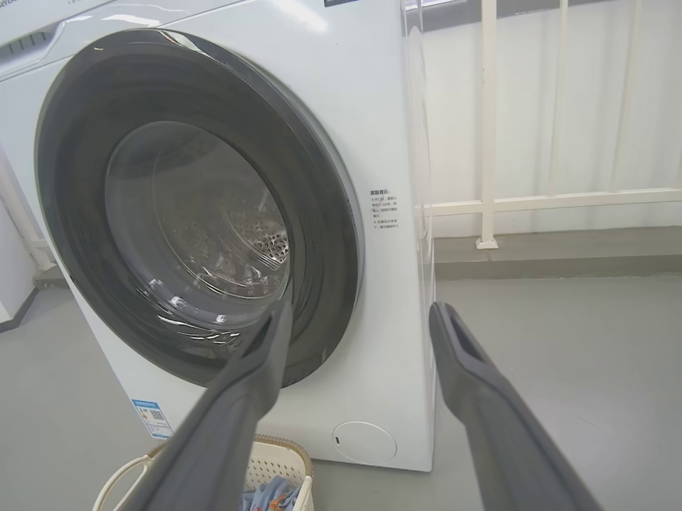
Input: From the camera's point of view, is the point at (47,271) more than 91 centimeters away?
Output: Yes.
